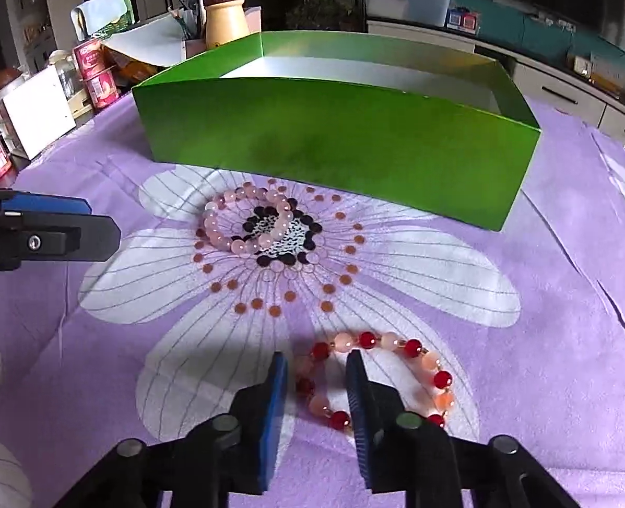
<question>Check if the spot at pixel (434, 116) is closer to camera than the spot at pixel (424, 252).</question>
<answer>Yep</answer>
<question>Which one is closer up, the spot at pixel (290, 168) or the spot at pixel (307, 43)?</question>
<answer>The spot at pixel (290, 168)</answer>
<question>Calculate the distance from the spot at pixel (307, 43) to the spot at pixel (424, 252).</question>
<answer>29.1 cm</answer>
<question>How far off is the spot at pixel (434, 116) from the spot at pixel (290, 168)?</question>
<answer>9.9 cm</answer>
